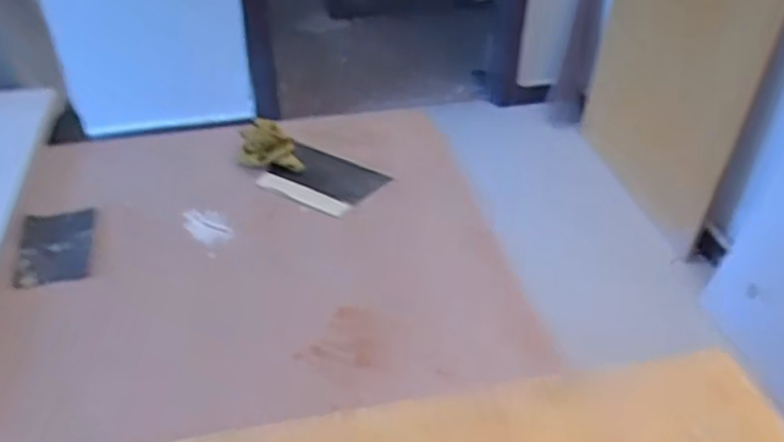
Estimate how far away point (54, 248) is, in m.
0.739
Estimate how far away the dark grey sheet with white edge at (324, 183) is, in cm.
84.2
